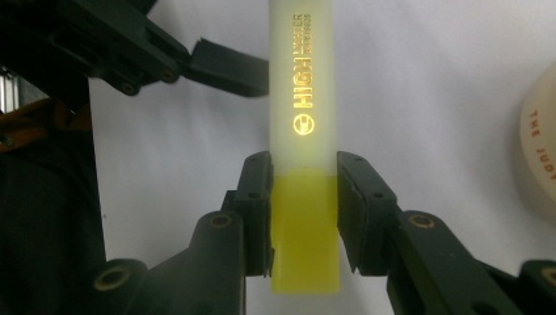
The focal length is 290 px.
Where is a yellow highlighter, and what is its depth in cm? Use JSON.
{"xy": [303, 200], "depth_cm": 8.5}
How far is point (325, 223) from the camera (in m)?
0.085
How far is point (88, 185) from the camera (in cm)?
28.5
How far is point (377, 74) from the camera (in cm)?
16.8
